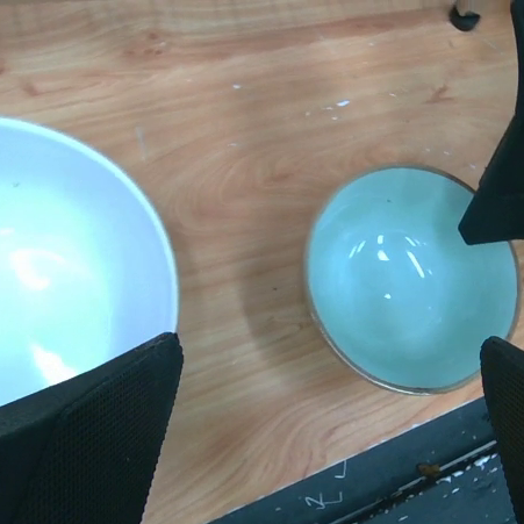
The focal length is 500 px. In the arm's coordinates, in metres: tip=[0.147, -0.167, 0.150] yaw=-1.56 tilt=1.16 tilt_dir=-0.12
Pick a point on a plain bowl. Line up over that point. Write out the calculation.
Plain bowl: pixel (5, 281)
Going straight down, the gripper lands at: (258, 379)
Gap right in the image ~ -0.132 m
Gap up in the image ~ 0.042 m
Image right, in the arm's axes = (cos(yaw), sin(yaw)) = (cos(-1.56), sin(-1.56)) = (0.011, -1.000)
Image up, in the arm's axes = (-sin(yaw), cos(yaw)) = (1.000, 0.011)
Move = gap right * image right + gap up * image up = -0.132 * (0.011, -1.000) + 0.042 * (1.000, 0.011) = (0.041, 0.132) m
New position = tip + move = (0.147, -0.167) + (0.041, 0.132) = (0.188, -0.035) m
Length of the move = sqrt(0.041**2 + 0.132**2) = 0.138 m
Lined up to begin with (within 0.02 m)? 0.138 >= 0.02, so no
